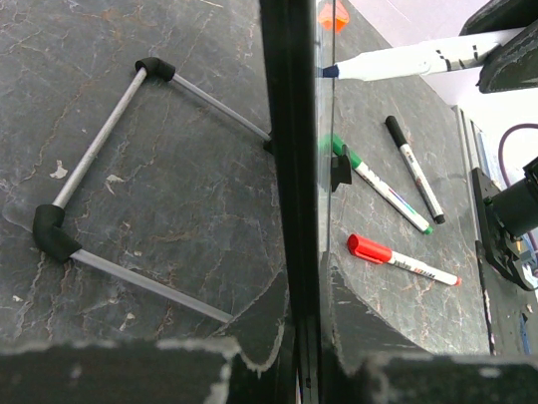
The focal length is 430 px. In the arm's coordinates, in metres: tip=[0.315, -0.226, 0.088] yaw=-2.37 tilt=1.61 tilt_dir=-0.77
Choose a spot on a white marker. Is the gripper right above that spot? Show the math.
White marker: pixel (450, 54)
Going straight down, the gripper lands at: (198, 347)
Gap right in the picture ≈ -0.001 m
Gap up in the picture ≈ 0.036 m
Picture right, in the arm's axes = (cos(yaw), sin(yaw)) = (cos(-2.37), sin(-2.37)) = (-0.717, -0.697)
Picture up, in the arm's axes = (-sin(yaw), cos(yaw)) = (0.697, -0.717)
Move = gap right × picture right + gap up × picture up = -0.001 × (-0.717, -0.697) + 0.036 × (0.697, -0.717) = (0.026, -0.025) m
New position = tip + move = (0.315, -0.226) + (0.026, -0.025) = (0.341, -0.251) m
Distance to move = √(0.026² + (-0.025)²) = 0.036 m
Lined up (within 0.02 m)? 0.036 ≥ 0.02, so no
